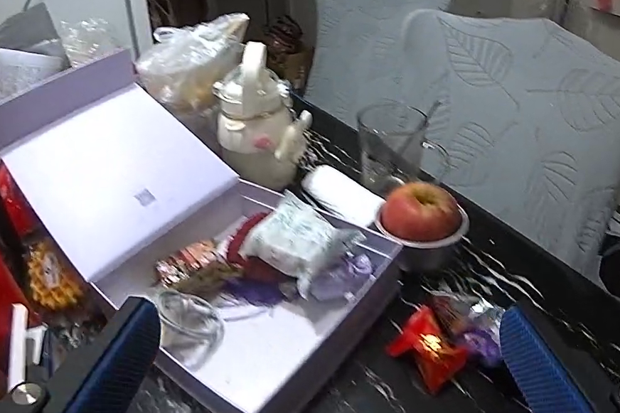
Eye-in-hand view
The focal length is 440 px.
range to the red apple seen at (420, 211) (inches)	16.4
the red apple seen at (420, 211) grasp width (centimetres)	8.1
